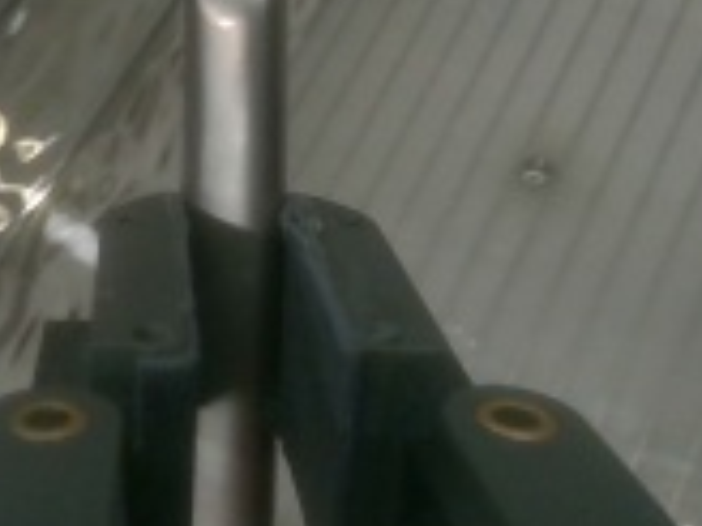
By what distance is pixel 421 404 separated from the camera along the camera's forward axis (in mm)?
74

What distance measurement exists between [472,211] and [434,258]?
17 mm

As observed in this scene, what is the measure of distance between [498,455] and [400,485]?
0.036 feet

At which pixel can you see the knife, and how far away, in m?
[233, 14], 0.081 m

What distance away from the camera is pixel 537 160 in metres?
0.258

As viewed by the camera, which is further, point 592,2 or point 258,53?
point 592,2

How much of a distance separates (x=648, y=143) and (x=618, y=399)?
6.8cm

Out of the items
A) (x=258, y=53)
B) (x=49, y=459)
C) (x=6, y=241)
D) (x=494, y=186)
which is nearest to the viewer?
(x=49, y=459)

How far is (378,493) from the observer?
7.5 centimetres

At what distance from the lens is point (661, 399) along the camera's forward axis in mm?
235

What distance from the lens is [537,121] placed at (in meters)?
0.261

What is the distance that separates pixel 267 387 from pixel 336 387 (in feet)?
0.057

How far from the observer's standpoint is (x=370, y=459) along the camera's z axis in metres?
0.074

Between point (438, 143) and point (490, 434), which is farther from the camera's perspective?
point (438, 143)

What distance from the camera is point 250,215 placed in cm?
8.5

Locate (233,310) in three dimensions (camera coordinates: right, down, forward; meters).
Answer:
(-0.011, 0.004, 0.088)

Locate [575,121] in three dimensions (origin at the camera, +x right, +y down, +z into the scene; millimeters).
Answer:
(57, -38, 261)

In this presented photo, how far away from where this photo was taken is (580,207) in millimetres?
252
